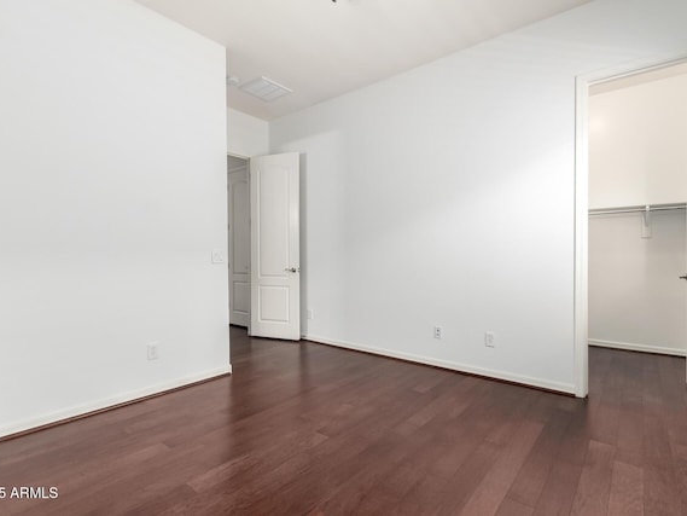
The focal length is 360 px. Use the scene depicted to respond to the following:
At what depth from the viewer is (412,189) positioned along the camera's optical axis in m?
3.76

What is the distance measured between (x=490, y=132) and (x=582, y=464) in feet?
8.58

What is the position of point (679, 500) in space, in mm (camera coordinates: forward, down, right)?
(1565, 1093, 1513)

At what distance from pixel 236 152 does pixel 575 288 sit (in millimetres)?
4257

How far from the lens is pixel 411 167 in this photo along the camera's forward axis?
377 cm

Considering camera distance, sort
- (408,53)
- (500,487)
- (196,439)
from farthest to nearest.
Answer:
(408,53)
(196,439)
(500,487)

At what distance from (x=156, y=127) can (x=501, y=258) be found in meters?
3.12

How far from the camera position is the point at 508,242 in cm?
313

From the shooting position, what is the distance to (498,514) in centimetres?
152

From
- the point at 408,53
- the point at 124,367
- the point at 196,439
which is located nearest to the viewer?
the point at 196,439

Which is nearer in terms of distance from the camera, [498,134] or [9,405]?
[9,405]

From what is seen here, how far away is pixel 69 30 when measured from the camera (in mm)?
2569

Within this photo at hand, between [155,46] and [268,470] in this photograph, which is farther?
[155,46]

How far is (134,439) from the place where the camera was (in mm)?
2278

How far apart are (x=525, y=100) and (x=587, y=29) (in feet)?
2.01

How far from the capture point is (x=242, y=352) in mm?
4266

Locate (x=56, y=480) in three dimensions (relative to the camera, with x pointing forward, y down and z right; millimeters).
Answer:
(1874, 1111, -1432)

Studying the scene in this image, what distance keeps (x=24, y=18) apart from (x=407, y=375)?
3.83 metres

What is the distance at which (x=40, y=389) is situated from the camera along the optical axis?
96.4 inches

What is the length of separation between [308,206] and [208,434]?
10.1 ft

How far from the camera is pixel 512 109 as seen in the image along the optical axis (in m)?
3.09

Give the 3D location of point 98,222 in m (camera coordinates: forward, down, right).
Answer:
(2.69, -0.25, -1.76)

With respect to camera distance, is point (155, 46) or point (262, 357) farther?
point (262, 357)
